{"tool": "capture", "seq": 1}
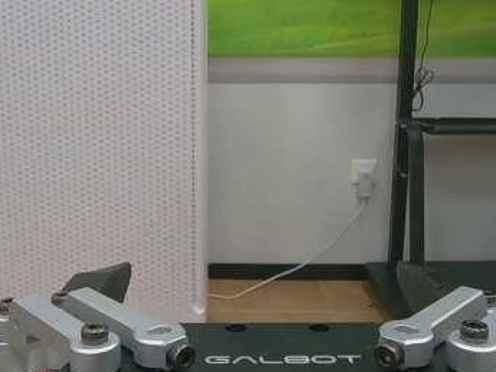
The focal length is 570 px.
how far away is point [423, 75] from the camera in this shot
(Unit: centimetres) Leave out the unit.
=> 184
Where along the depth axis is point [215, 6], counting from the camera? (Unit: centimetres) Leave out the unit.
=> 178
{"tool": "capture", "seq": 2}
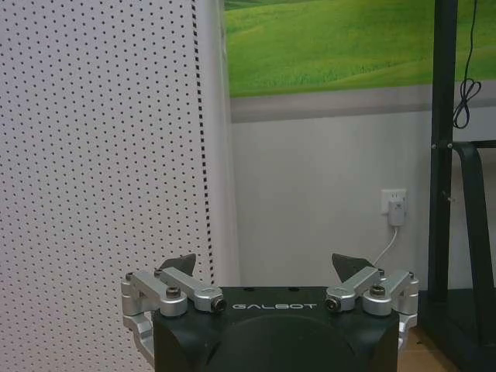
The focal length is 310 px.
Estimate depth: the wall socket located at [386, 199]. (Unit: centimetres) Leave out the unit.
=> 104
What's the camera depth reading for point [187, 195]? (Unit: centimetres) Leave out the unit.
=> 54
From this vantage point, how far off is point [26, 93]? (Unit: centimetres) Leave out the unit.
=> 53
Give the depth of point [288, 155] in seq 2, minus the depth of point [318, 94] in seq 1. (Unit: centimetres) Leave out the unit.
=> -82
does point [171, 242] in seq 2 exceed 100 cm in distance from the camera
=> Nope.
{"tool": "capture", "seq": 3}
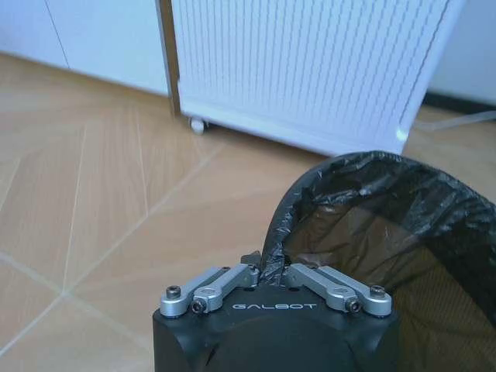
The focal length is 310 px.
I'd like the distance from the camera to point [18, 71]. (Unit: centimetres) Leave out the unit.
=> 116
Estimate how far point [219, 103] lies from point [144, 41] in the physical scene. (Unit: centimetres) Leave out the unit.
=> 26
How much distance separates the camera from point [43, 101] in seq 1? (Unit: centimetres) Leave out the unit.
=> 133
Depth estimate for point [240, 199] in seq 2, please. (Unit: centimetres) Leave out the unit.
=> 107
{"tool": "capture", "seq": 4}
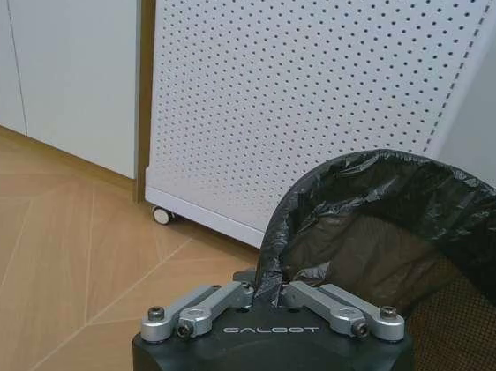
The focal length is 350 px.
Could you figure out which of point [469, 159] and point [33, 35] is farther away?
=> point [469, 159]
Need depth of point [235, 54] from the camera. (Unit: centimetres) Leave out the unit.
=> 61
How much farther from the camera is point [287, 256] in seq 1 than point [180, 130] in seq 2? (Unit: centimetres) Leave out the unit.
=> 149
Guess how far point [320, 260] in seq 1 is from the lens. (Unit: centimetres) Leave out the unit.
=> 202
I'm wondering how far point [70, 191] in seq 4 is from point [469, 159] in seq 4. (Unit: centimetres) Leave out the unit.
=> 109
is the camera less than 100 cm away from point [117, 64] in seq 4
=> Yep.
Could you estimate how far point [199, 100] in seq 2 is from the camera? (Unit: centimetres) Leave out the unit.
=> 53
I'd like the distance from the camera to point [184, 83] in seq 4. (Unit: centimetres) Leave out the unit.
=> 67
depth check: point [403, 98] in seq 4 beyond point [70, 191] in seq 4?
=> Nope.
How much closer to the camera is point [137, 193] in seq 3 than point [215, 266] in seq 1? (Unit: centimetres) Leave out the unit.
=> 135
